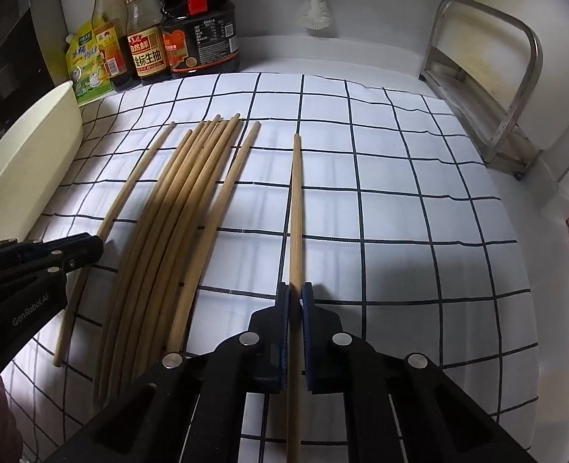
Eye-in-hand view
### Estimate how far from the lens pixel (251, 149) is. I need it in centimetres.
I'd estimate 18.9 centimetres.

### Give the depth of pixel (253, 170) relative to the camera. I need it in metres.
About 0.176 metres from the camera.

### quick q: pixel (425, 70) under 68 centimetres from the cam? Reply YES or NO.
YES

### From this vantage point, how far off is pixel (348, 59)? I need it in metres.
It's 0.299 metres away.

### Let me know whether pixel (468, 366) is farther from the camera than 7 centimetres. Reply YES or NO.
YES

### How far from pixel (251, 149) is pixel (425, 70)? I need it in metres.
Somewhere around 0.324 metres.

